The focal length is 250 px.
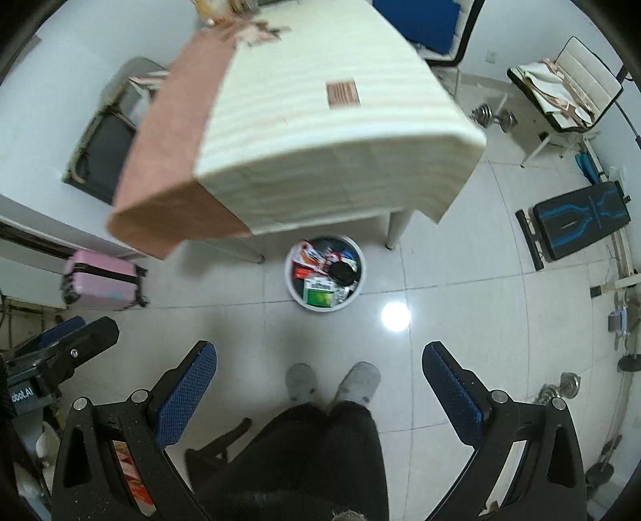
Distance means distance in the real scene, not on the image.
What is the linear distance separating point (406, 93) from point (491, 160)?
110.3cm

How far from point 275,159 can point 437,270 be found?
0.841 m

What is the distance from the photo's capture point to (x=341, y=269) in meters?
0.745

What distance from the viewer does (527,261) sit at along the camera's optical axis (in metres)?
0.872

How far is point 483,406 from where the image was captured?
0.067 metres

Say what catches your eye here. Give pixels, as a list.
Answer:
- bench [582,219]

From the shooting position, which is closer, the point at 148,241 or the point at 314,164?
the point at 314,164

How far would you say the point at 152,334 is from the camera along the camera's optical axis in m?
1.126

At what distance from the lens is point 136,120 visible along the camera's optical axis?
85.5 cm

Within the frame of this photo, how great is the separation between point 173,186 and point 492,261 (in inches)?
46.24

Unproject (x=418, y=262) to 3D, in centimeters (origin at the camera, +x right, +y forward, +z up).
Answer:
(42.0, 96.9, 4.4)

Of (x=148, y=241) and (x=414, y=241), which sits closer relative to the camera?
(x=148, y=241)

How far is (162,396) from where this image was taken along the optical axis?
0.243ft

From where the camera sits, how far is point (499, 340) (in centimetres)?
83.2

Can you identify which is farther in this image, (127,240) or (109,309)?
(109,309)

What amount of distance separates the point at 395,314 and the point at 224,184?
2.610ft

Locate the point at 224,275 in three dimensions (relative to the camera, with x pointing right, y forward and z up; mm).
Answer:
(-431, 1111, -12)

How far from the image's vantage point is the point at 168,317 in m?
1.126
